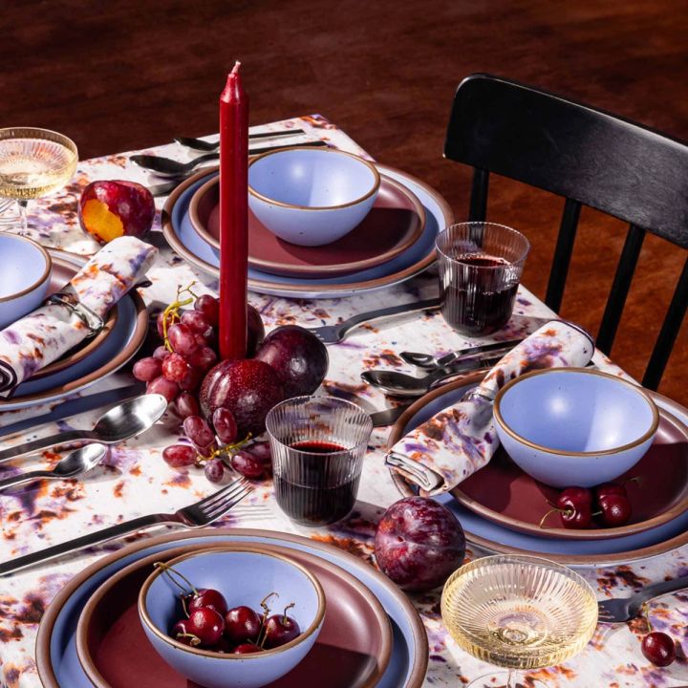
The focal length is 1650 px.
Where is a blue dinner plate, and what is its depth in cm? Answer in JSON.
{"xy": [375, 581], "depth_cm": 115.4}
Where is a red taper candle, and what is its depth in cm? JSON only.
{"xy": [233, 217], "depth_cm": 128.3}
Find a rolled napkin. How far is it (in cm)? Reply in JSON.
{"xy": [475, 418], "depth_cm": 130.2}
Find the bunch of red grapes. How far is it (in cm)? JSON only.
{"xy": [184, 385], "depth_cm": 133.1}
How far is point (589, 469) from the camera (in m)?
1.233
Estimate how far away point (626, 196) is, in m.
1.651
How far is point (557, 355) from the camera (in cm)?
136.1
